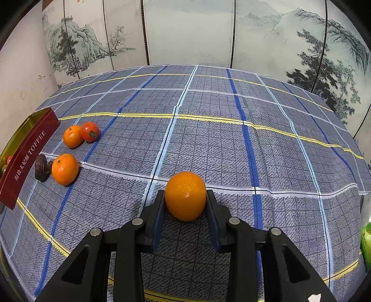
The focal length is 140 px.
What's the minimum gripper opening that fits around the orange at (185,195)? Measure in centimeters. No need to be exact. Approximately 3 cm
